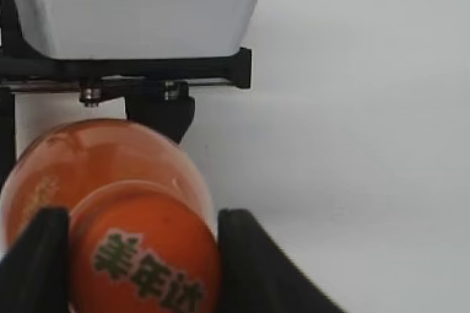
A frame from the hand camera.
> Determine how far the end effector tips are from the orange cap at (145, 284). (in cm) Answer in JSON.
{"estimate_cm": 1.3}
